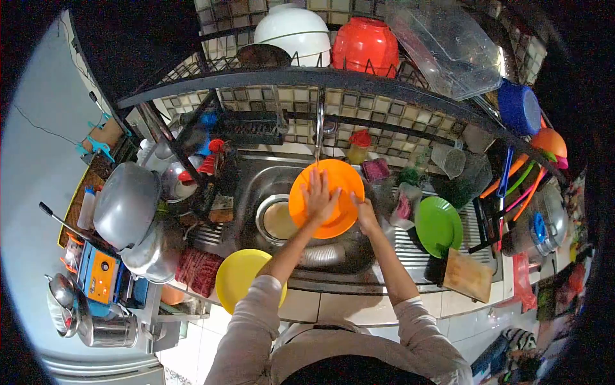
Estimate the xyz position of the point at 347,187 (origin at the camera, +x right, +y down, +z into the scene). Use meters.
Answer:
(0.128, -0.030, 0.516)

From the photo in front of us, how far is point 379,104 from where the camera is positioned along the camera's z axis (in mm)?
528

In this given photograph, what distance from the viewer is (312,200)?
551 mm

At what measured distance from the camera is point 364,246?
62.5 cm

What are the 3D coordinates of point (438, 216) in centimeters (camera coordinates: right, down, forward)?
(47.9, 6.1, 55.6)

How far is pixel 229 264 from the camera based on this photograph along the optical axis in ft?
1.51

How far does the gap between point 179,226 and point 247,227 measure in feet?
0.78

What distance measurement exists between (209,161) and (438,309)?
0.80 meters

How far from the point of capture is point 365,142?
2.202 feet

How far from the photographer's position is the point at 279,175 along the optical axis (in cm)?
79.5

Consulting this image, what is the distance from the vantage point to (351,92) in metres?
0.51

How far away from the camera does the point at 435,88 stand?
0.17m

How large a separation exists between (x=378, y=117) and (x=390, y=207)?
30.2 centimetres

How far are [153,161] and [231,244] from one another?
0.44 m

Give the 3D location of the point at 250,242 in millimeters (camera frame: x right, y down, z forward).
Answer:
(-159, 144, 617)

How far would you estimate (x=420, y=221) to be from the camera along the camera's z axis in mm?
551
